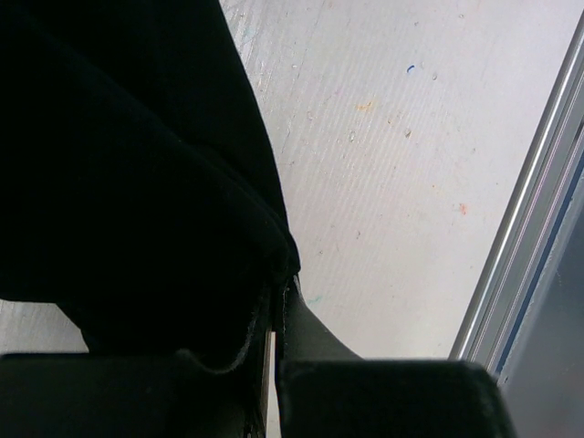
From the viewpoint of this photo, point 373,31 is 15 centimeters away.
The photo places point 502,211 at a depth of 24 centimeters.
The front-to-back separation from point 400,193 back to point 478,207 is 4 centimeters.
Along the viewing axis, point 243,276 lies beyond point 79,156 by 3 centimeters.
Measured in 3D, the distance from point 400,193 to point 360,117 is 5 centimeters.
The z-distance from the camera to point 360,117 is 16 centimeters.
